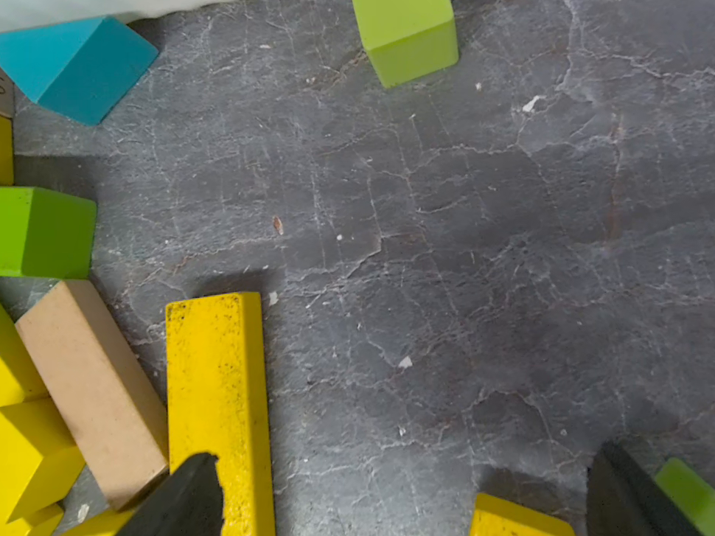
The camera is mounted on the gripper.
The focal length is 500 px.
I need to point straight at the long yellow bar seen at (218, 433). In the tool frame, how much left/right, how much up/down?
left by 60 mm / down by 46 mm
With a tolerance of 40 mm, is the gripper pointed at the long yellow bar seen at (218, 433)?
nope
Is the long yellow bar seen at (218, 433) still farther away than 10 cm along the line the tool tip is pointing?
nope
